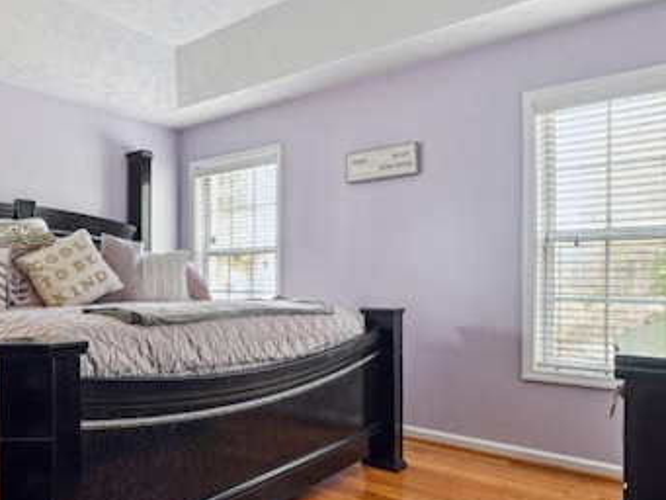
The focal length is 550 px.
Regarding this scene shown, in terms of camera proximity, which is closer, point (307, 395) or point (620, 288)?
point (307, 395)

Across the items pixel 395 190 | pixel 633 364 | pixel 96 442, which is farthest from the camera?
pixel 395 190

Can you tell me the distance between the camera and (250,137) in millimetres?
4521

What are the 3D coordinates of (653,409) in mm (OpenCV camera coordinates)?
(545, 284, 1075)

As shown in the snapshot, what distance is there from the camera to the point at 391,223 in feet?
12.6

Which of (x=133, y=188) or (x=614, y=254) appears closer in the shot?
(x=614, y=254)

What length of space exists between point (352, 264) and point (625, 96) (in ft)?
5.81

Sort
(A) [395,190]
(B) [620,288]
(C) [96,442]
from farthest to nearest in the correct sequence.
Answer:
(A) [395,190], (B) [620,288], (C) [96,442]

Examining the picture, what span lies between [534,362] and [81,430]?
264 cm

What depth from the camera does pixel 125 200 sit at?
4.38 m

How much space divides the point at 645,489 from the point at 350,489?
183 centimetres

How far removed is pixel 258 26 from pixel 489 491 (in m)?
3.13

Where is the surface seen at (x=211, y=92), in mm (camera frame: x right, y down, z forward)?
(-917, -1155, 4094)

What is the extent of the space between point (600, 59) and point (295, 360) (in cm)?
228

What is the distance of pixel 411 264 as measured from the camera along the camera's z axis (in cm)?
375

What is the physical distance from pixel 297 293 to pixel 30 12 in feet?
8.46

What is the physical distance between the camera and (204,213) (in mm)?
4849

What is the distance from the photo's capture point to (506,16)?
10.4ft

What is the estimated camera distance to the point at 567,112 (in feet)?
11.0

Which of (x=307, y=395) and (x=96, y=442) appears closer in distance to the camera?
(x=96, y=442)

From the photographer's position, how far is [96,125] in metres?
4.19

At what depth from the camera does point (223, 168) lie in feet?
15.3

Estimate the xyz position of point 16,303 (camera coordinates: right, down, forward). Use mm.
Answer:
(-1634, 274, 2609)
